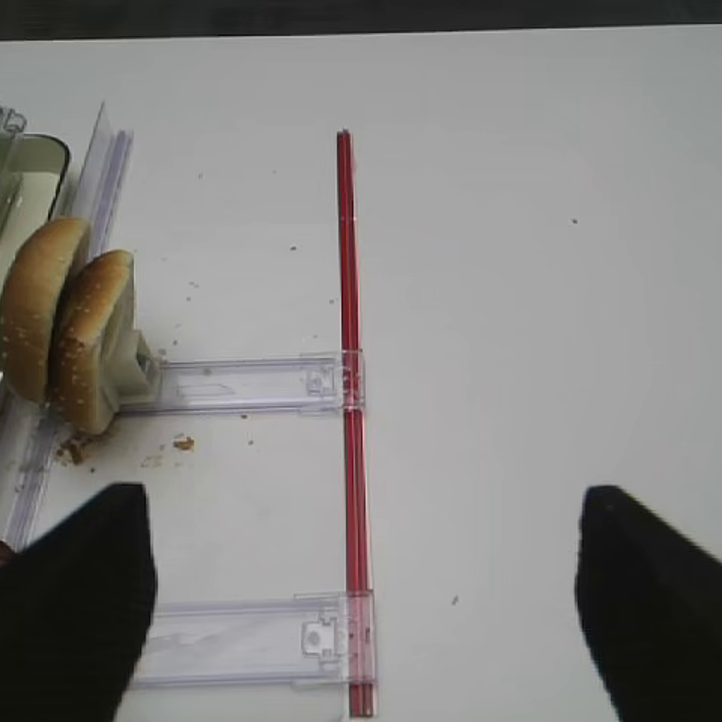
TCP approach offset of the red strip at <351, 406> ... 0.263 m
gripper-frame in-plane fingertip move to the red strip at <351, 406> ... left by 0.007 m, then down by 0.110 m
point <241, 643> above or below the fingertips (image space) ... below
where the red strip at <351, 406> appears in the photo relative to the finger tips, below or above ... above
